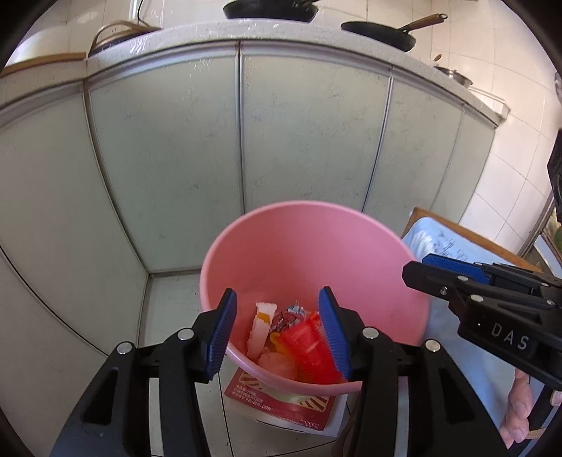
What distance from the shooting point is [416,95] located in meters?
0.442

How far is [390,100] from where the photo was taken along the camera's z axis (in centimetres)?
45.1

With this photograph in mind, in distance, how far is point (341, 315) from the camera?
92 millimetres

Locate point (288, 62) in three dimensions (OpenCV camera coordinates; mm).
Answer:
(20, -388, 362)

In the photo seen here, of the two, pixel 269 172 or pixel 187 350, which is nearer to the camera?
pixel 187 350

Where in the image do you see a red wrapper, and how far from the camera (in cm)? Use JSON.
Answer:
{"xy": [309, 346], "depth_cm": 24.1}

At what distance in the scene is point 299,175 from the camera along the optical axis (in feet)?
1.875

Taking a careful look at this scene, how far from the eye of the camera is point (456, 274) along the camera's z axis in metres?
0.096

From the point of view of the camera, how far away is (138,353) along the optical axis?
0.064m

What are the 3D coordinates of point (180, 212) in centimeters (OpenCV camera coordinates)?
(-27.8, -7.4, 56.2)

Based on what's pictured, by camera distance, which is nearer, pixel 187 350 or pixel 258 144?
pixel 187 350

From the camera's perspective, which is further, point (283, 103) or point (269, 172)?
point (269, 172)

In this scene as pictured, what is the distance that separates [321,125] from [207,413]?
774mm

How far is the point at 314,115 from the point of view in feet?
1.516

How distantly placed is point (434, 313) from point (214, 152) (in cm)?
52.0

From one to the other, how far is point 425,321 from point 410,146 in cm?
62.9

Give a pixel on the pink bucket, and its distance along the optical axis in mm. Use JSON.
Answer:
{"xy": [351, 246], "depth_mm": 282}

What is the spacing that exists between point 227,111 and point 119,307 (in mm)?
575

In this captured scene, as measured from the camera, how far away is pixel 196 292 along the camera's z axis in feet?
2.265
